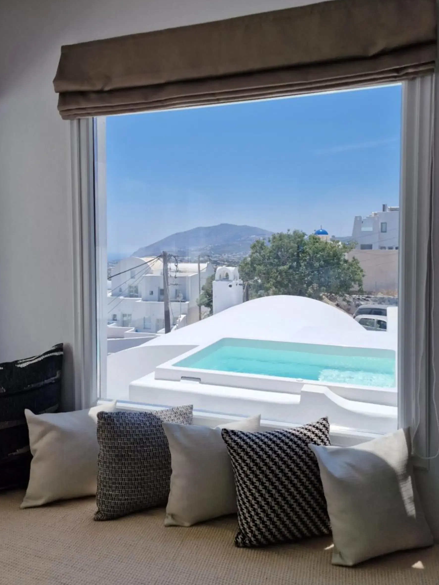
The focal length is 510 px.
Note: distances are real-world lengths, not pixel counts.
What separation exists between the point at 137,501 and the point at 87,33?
192 cm

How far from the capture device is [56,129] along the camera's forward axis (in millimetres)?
2213

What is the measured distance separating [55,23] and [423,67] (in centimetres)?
157

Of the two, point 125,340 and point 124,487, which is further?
point 125,340

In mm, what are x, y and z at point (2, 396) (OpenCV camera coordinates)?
(-872, 416, 2042)

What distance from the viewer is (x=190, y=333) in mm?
2210

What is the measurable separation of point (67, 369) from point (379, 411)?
1339 mm

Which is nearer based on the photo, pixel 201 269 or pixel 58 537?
pixel 58 537

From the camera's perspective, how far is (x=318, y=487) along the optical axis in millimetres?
1741

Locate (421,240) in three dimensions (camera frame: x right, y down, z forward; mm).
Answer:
(696, -182, 1752)

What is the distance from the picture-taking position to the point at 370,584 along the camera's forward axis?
5.11 feet

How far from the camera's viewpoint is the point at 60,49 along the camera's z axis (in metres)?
2.15

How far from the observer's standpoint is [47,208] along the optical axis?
89.3 inches

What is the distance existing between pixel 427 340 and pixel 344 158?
74 centimetres

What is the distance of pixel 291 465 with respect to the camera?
173 centimetres

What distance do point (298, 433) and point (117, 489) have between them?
26.8 inches

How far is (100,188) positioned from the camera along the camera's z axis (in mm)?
2246

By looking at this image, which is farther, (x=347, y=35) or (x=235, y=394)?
(x=235, y=394)

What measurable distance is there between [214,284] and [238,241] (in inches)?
8.4

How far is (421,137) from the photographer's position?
1720 millimetres

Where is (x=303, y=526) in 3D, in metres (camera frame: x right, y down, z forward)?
(0.28, 0.77, 1.73)
